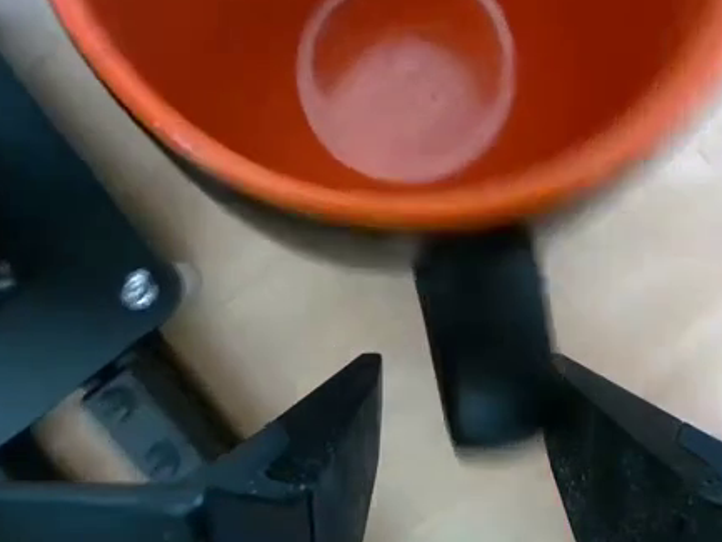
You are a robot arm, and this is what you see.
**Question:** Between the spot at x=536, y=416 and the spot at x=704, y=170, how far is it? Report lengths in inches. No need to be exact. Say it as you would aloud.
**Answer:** Five inches.

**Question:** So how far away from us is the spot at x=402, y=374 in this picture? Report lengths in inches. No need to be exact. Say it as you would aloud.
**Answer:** Seven inches.

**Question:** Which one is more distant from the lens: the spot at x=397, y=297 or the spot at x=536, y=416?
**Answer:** The spot at x=397, y=297.

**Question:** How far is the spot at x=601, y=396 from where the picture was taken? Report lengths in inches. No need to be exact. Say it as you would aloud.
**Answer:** Three inches.

